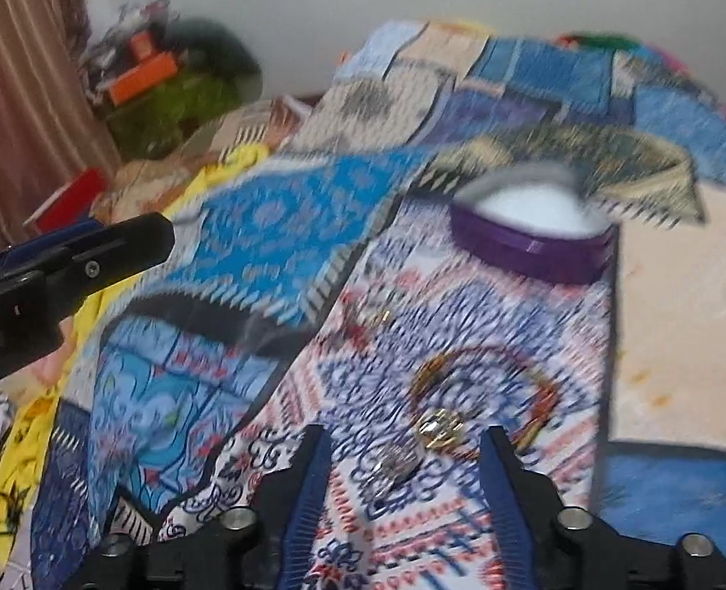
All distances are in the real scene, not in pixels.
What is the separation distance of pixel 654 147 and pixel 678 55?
128.7 cm

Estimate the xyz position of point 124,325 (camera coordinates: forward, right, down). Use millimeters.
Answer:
(313, -199, 21)

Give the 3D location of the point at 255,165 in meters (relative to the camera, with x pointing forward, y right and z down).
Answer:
(0.631, -0.170, -0.203)

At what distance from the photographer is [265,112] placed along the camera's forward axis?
43.53 inches

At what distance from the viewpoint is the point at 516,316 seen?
0.681ft

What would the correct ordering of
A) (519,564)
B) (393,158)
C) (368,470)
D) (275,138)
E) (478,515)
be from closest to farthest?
1. (519,564)
2. (478,515)
3. (368,470)
4. (393,158)
5. (275,138)

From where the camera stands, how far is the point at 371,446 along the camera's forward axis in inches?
6.96

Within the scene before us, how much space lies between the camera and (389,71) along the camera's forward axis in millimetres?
681

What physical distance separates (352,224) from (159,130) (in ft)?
5.05

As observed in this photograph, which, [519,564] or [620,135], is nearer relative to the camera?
[519,564]

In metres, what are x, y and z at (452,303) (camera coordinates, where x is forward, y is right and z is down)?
(0.231, 0.049, 0.004)

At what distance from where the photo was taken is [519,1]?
114.1 centimetres

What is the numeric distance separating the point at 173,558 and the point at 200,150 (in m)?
1.26

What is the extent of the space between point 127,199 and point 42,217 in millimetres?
351

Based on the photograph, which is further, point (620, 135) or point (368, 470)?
point (620, 135)

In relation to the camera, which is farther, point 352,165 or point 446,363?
point 352,165

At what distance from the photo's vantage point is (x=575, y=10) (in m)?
1.08

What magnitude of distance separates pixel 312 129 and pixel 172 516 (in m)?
0.64

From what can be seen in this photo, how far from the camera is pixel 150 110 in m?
1.41

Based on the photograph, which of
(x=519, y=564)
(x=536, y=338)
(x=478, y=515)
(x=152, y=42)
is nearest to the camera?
(x=519, y=564)

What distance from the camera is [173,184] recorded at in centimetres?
93.1

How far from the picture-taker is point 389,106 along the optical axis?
648 millimetres

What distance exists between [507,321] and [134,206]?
93.2 cm
